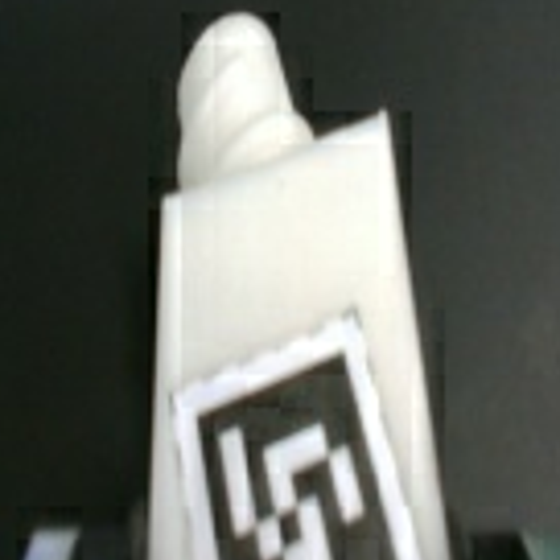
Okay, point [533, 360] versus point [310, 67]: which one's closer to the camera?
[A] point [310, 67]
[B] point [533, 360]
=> B
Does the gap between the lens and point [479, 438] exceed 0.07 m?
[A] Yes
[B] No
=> A
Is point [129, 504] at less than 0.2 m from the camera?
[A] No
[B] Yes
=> B
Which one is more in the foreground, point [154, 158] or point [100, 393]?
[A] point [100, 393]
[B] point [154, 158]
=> A
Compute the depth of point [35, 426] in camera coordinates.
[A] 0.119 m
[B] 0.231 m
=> A
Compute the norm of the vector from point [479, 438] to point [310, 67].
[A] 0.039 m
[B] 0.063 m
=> B
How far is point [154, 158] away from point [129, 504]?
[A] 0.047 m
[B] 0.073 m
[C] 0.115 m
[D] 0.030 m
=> A
